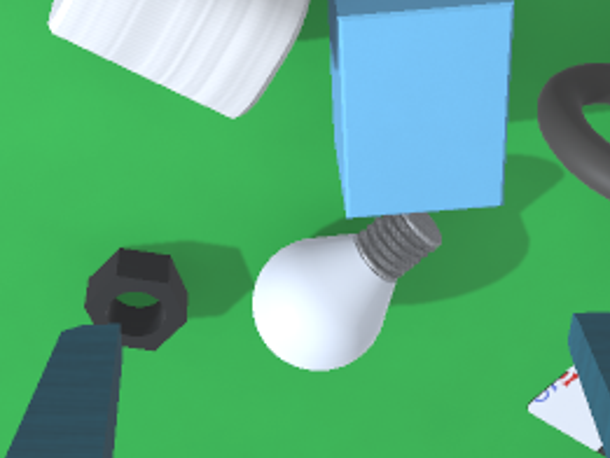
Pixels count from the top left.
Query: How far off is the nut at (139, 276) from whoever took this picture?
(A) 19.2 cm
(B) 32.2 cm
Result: (B)
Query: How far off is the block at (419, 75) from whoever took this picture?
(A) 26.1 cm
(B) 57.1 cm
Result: (A)
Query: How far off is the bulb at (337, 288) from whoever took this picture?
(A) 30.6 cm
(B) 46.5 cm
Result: (A)
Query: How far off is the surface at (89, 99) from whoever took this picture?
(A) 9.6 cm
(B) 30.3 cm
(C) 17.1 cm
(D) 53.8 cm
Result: (B)
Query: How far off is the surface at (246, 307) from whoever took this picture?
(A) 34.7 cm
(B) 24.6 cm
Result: (A)
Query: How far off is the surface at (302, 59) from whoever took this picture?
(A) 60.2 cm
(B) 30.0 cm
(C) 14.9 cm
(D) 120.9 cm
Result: (B)
